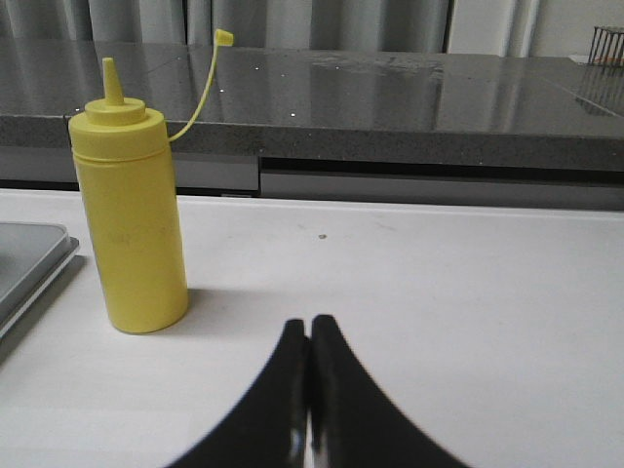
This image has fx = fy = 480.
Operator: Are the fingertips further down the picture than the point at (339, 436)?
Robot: no
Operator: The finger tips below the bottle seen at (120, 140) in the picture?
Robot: yes
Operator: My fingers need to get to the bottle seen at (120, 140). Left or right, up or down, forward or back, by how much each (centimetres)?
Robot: left 12.3 centimetres, up 1.3 centimetres, forward 20.3 centimetres
